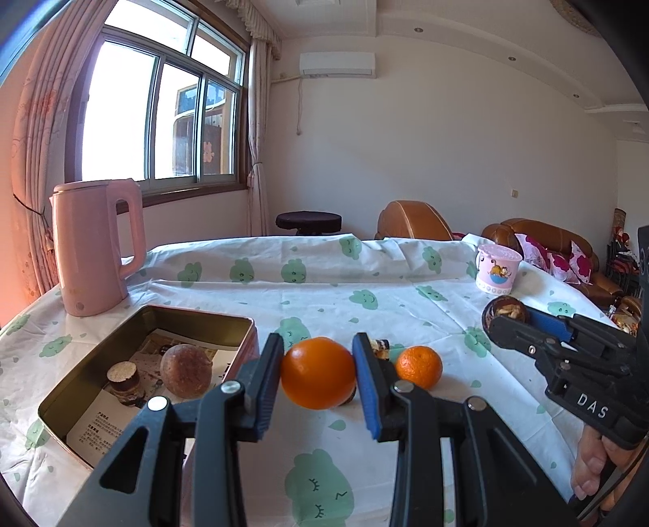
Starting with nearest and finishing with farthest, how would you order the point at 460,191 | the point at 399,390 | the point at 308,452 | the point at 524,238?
the point at 399,390 → the point at 308,452 → the point at 524,238 → the point at 460,191

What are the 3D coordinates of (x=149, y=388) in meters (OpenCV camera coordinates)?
(-0.163, 0.108, 0.183)

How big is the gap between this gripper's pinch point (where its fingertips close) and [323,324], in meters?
0.18

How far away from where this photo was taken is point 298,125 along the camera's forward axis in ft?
7.36

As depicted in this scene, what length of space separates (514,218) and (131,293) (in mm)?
3231

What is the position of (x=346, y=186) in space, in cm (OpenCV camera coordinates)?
(29.4, -93.5, 241.1)

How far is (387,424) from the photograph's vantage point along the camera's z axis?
6.5 cm

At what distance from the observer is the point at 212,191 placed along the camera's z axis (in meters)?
1.72

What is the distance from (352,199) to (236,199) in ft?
3.78

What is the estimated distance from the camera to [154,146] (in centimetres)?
108.9

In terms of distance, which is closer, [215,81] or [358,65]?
[215,81]

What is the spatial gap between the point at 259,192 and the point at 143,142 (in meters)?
1.30

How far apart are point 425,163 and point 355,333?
2.48 metres

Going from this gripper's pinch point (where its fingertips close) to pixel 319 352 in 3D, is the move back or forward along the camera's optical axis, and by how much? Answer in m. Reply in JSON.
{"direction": "back", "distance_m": 0.028}

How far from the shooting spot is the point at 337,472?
0.13 meters

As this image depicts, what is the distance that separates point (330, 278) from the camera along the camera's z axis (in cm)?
43.9

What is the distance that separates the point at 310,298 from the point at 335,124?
2429 millimetres

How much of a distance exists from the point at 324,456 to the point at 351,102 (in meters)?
2.75

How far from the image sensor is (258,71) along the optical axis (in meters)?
1.70

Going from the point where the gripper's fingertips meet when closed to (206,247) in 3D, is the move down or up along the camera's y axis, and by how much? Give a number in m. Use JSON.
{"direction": "up", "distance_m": 0.092}

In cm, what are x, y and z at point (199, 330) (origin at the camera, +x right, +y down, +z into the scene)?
(-13.3, 6.0, 25.4)

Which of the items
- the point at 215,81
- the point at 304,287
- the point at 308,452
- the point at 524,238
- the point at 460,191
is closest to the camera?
the point at 308,452

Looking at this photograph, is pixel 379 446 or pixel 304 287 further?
pixel 304 287

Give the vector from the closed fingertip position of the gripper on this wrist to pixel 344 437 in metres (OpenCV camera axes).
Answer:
(0.021, 0.089, 0.032)

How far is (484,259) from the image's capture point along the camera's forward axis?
0.41m

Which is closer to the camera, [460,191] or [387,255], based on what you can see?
[387,255]

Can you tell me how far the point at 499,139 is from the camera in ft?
6.09
